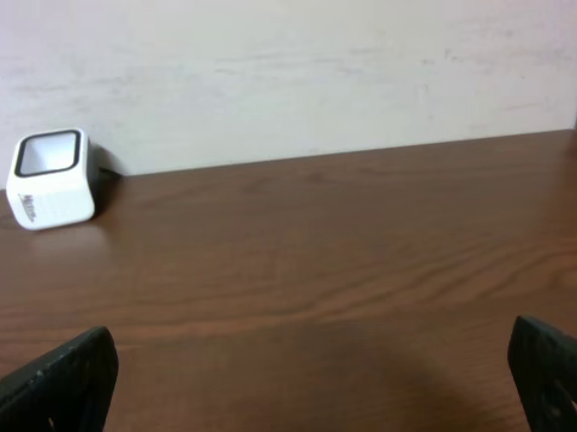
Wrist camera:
Comparing point (159,401) with point (159,89), the nearer to the camera is point (159,401).
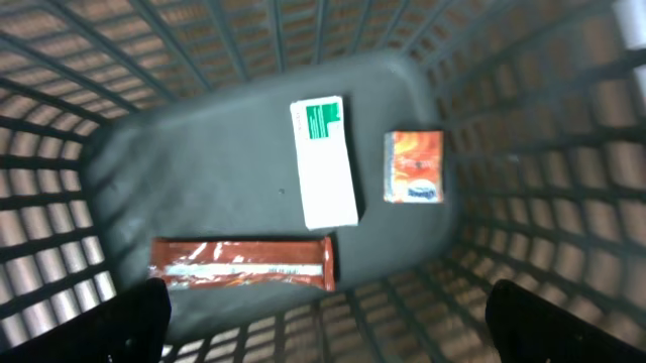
Comparing point (253,82) with point (494,349), the nearer to the camera is point (494,349).
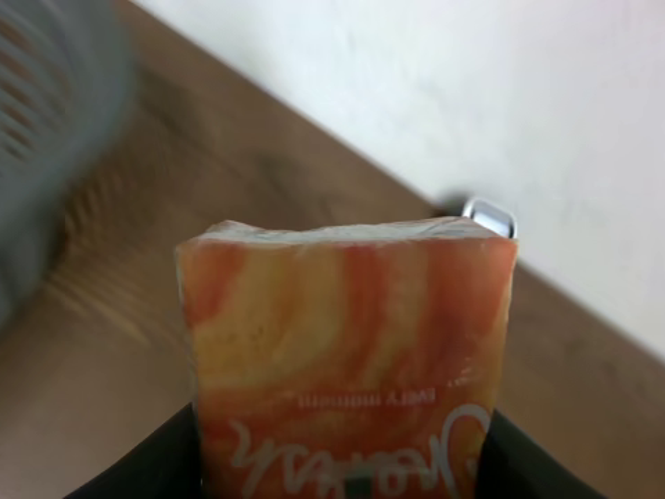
Comparing point (196,135) with point (111,397), the nearer to the camera is point (111,397).
